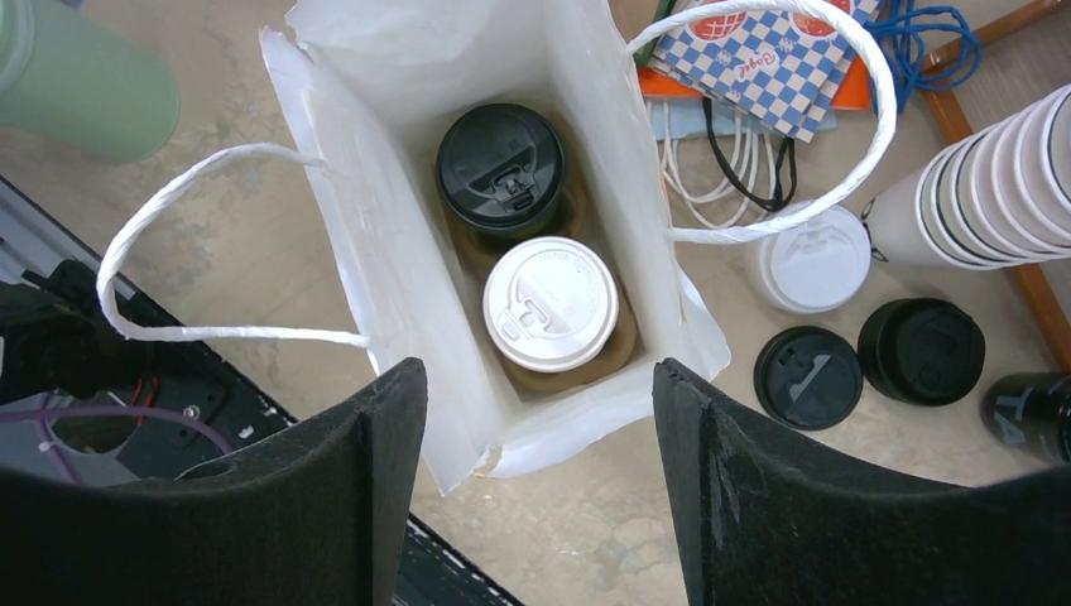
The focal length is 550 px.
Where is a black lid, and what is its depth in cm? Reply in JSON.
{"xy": [808, 373], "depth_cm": 45.9}
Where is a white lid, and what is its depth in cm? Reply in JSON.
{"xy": [548, 291], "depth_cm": 36.0}
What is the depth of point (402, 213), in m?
0.30
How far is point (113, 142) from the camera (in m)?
0.47
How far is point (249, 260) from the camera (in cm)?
50.1
